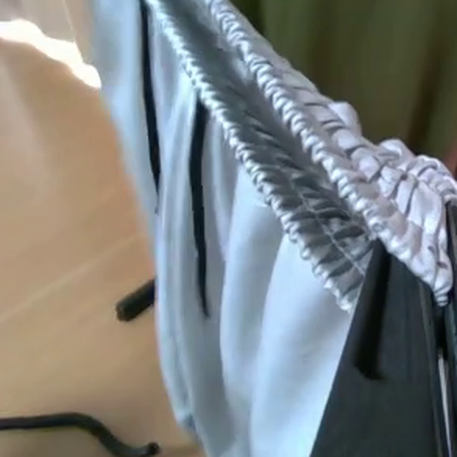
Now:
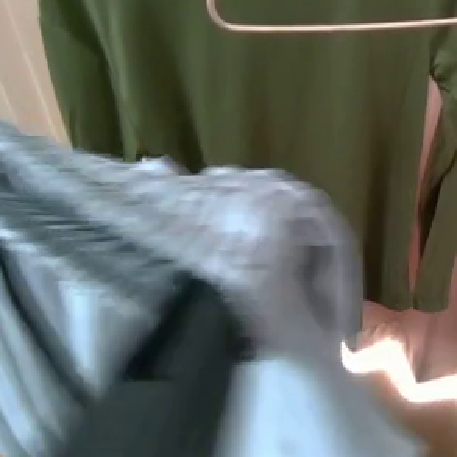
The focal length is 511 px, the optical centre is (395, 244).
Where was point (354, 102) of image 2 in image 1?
[419, 8]
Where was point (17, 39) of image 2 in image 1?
out of view
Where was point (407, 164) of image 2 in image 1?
out of view
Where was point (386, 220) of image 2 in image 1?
[428, 135]
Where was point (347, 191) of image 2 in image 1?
[396, 99]
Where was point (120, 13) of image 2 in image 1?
out of view
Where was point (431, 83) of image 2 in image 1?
out of view
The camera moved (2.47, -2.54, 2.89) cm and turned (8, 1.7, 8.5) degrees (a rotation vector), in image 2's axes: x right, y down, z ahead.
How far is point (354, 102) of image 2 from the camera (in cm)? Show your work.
Match in image 1: (419, 8)
Lens distortion: small
With the camera's turn undone = (419, 8) rotated by (-8, -1.7, -8.5) degrees = (375, 90)
Disparity in x = 375 − 354 = 21 px
Pixels from centre = 375 − 395 = -20 px
Depth = (focal length × move right − pixels from centre × move ahead) / disparity = (511 × 2.47 − (-20) × 2.89) / 21 = (1262.17 − (-57.8)) / 21 = 1319.97 / 21 = 62.9 cm
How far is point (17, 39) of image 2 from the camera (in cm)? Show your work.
Match in image 1: out of view, so can't triangulate
Depth ≈ 96.7 cm
